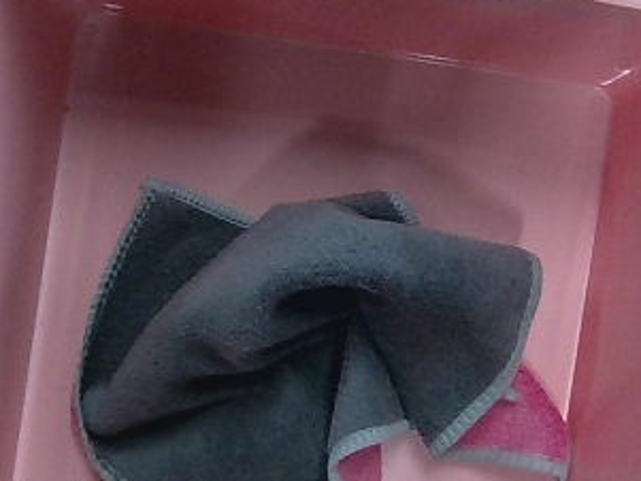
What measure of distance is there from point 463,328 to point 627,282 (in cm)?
6.7

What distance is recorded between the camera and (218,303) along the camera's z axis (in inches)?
13.79

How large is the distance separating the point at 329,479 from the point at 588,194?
0.158 meters

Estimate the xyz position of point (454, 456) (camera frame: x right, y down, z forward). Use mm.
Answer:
(55, 89, 405)

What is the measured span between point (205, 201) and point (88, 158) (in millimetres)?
51

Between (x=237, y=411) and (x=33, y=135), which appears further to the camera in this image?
(x=237, y=411)

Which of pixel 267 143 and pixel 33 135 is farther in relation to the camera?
pixel 267 143

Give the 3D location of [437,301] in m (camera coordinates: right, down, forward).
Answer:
(0.041, 0.021, 0.344)

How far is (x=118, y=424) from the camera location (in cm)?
39.1

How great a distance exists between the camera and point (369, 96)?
0.404 meters

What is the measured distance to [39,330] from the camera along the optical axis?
0.405m

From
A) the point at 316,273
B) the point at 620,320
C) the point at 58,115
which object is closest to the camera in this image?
the point at 316,273

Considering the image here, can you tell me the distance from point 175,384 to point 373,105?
0.450 feet

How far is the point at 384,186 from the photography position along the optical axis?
40.5 centimetres

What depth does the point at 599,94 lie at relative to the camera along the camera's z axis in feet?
1.316

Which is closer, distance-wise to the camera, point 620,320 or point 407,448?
point 620,320

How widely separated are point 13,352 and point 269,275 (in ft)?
0.378

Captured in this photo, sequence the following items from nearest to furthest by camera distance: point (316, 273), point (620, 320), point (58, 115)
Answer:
point (316, 273) < point (620, 320) < point (58, 115)

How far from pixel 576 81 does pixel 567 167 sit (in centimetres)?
3.5

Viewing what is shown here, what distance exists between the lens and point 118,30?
0.401 meters

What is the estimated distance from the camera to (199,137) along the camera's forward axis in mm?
404

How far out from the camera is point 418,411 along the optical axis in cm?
38.6

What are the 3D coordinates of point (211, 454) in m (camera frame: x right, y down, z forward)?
(-0.044, 0.087, 0.401)
